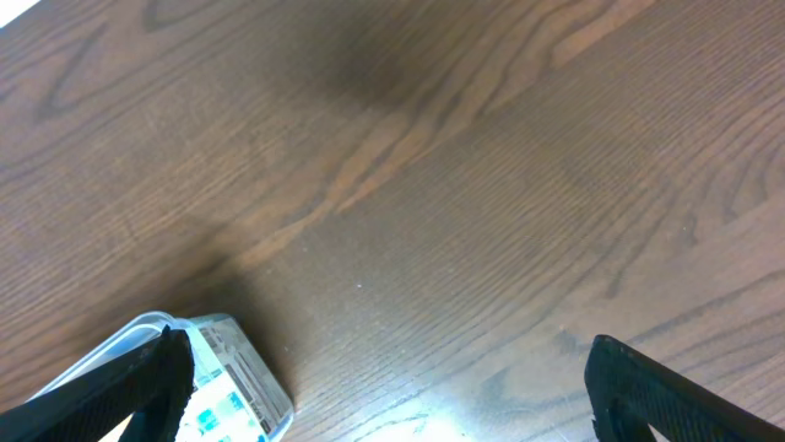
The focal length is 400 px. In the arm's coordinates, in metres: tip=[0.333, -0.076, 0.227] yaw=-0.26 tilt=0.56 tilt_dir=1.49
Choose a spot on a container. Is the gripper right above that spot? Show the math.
Container: pixel (238, 410)
Spot straight below the gripper: (422, 296)
Error right in the image ≈ -0.125 m
Error up in the image ≈ -0.077 m
Image right, in the arm's axes = (cos(yaw), sin(yaw)) = (cos(-0.26), sin(-0.26)) = (0.966, -0.257)
Image up, in the arm's axes = (-sin(yaw), cos(yaw)) = (0.257, 0.966)
Move = error right × image right + error up × image up = -0.125 × (0.966, -0.257) + (-0.077) × (0.257, 0.966) = (-0.141, -0.042) m
Goal = tip + move = (0.333, -0.076) + (-0.141, -0.042) = (0.192, -0.118) m
Length of the move = √((-0.141)² + (-0.042)²) = 0.147 m
Lined up (within 0.02 m)? 0.147 ≥ 0.02, so no
